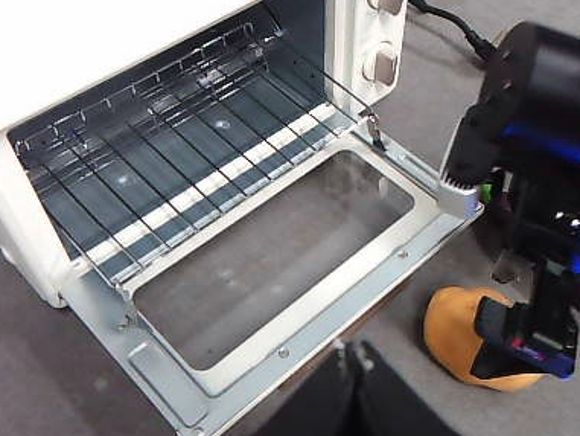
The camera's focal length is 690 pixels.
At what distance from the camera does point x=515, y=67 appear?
34.9 cm.
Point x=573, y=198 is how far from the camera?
37.9 cm.
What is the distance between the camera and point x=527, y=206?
40.1 cm.
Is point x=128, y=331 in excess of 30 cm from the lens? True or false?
True.
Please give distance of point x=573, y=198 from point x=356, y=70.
26.5 cm.
